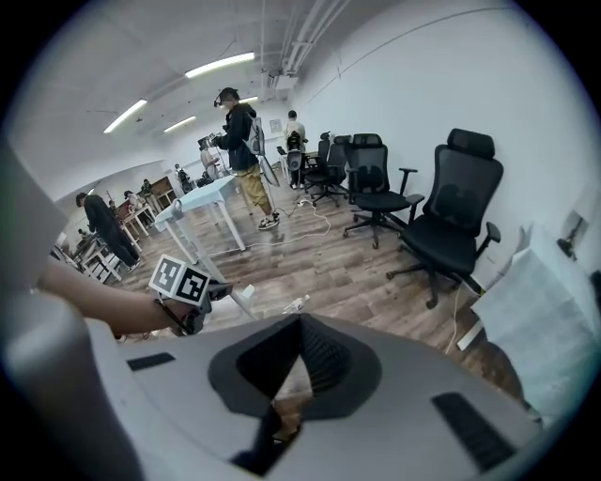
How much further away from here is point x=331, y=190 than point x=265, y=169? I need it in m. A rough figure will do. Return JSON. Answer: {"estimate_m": 1.0}
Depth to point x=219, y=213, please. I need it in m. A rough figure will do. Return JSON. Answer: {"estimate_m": 2.8}
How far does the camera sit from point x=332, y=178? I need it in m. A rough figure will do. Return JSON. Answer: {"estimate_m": 2.0}
